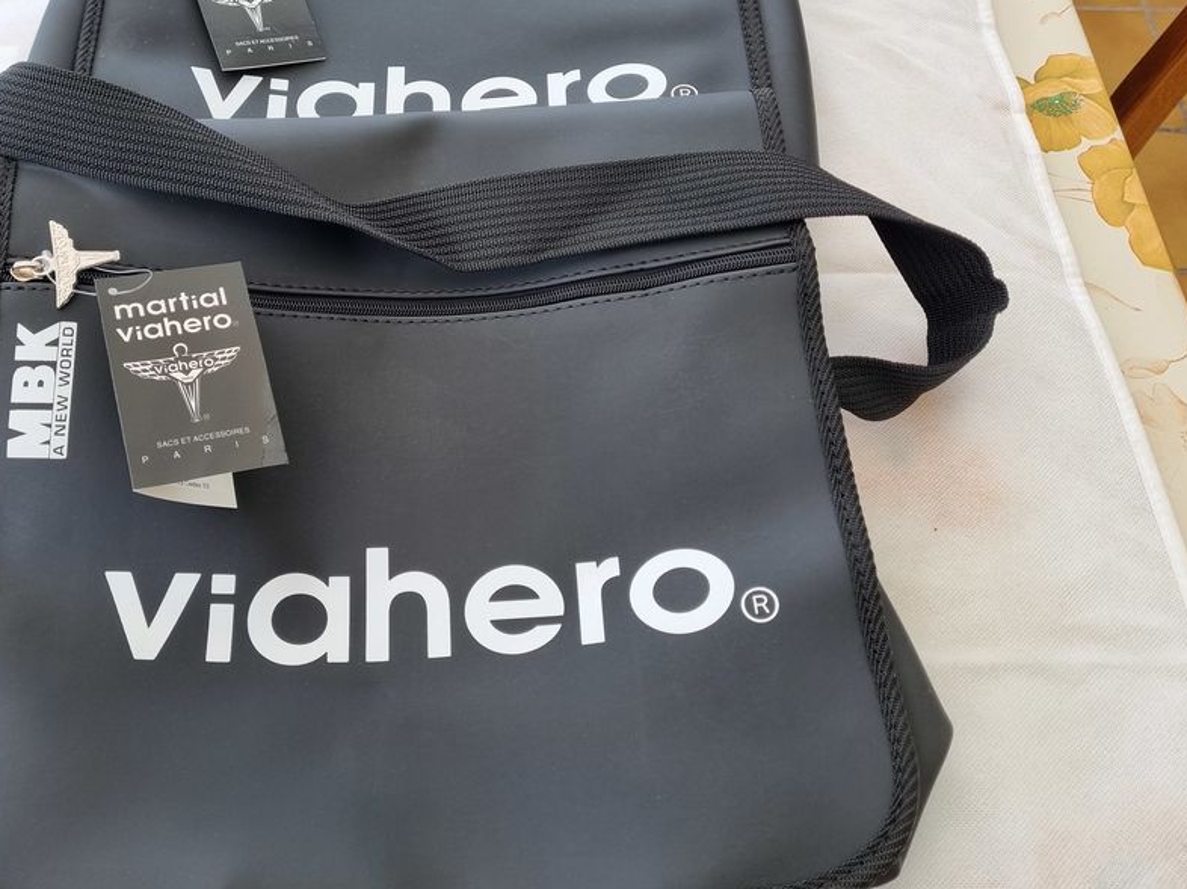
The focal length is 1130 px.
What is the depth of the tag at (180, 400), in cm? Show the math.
Endpoints: (172, 269), (216, 506)
Real size: about 9.3 cm
Apparent size = sqrt((216 - 172)^2 + (506 - 269)^2) = 241 px
Distance = focal length * real size / apparent size = 1130 * 9.3 / 241 = 43.6 cm
